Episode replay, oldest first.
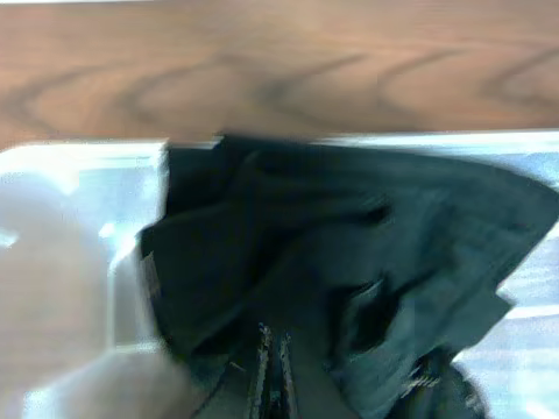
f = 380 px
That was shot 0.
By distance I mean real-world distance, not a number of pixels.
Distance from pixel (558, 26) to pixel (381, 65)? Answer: 19.8 cm
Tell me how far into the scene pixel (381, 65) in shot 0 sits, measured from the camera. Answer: 34.3 cm
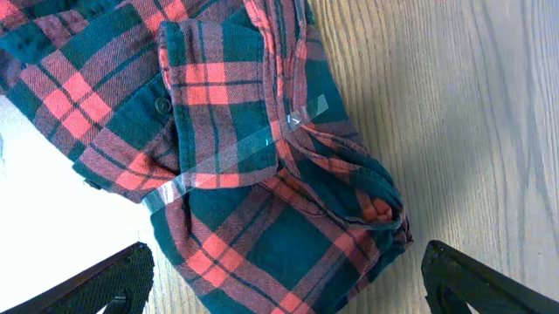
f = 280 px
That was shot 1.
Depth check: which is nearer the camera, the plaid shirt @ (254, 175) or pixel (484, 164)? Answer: The plaid shirt @ (254, 175)
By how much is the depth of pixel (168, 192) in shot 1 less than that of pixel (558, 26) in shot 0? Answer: 20.4 cm
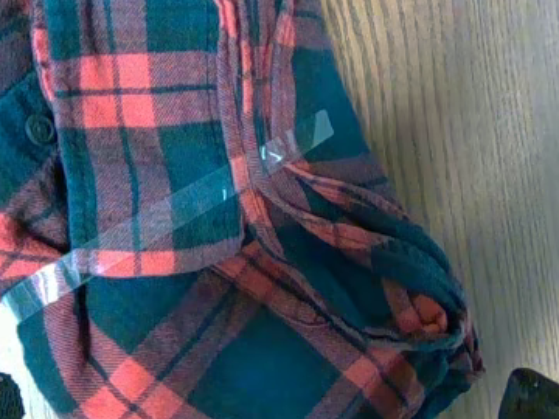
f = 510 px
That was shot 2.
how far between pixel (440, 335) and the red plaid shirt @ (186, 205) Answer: 12.6 cm
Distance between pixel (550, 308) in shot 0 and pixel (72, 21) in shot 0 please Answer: 45.1 cm
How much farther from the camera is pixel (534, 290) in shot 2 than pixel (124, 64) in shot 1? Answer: 14.7 cm
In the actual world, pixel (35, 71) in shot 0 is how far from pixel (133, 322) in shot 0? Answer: 21.4 cm
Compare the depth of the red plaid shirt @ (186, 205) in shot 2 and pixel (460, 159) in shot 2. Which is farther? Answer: Pixel (460, 159) in shot 2
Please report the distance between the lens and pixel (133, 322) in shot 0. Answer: 25.4 cm
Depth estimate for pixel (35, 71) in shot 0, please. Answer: 29.4 cm
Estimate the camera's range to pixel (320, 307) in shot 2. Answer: 20.9 cm
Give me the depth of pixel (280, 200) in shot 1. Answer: 20.5 cm
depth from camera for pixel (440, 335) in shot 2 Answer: 22.6 cm
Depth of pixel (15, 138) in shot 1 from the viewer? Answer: 20.1 cm
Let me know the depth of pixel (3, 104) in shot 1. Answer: 19.9 cm
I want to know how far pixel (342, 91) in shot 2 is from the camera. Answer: 22.8 cm
